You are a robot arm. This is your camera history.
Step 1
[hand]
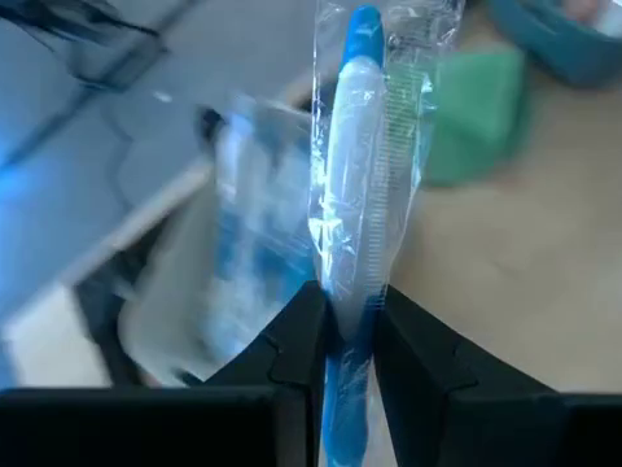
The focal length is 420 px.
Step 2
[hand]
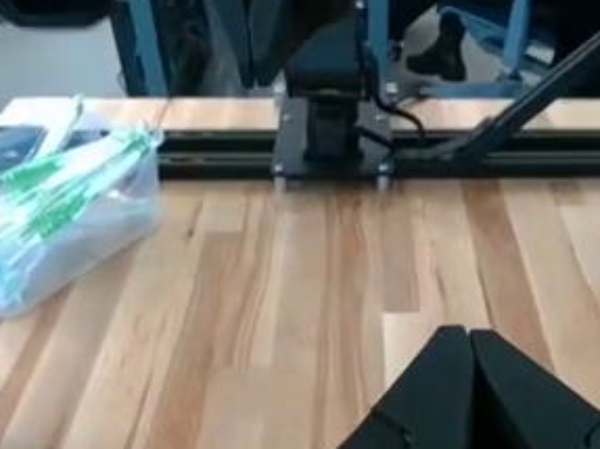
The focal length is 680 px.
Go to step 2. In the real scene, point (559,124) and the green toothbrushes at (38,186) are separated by 58.8 centimetres, point to point.
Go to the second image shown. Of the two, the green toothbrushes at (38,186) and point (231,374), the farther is the green toothbrushes at (38,186).
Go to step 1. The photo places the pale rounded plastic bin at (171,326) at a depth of 30.5 centimetres.
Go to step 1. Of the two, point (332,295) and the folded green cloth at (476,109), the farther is the folded green cloth at (476,109).
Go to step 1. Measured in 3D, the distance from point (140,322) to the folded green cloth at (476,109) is 28.7 centimetres.
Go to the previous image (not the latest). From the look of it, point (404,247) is 32.0 centimetres from the camera.
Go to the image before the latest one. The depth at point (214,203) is 30.4 centimetres.
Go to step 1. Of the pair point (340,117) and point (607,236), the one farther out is point (607,236).
